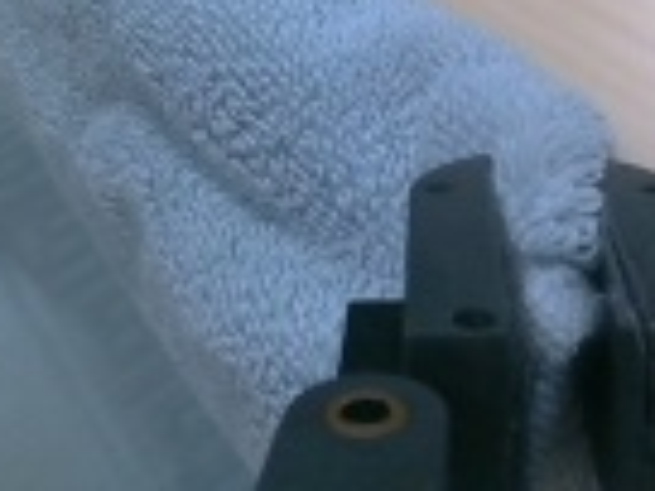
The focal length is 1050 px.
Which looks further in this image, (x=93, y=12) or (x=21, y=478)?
(x=21, y=478)

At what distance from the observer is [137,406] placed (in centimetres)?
28.7

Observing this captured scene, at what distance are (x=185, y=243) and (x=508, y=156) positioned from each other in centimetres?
5.0

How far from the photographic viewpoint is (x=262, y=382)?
0.112 meters

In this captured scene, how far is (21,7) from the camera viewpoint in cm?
19.4

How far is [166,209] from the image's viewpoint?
0.472ft

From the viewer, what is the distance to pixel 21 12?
19.4cm

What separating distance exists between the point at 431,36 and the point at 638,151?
21.0cm

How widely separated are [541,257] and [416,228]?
0.039 ft

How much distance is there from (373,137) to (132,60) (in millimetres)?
62

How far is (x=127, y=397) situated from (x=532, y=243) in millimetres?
214

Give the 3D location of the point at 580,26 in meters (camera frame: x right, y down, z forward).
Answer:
(0.090, -0.078, 0.359)

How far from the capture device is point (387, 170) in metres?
0.111

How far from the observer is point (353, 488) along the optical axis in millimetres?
62

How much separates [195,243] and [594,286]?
59 mm

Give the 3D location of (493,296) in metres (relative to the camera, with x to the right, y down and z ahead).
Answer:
(0.013, 0.004, 0.078)

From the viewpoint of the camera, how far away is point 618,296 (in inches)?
3.25

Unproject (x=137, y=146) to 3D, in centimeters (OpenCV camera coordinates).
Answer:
(-2.8, -1.5, 16.1)

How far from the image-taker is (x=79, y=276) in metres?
0.323
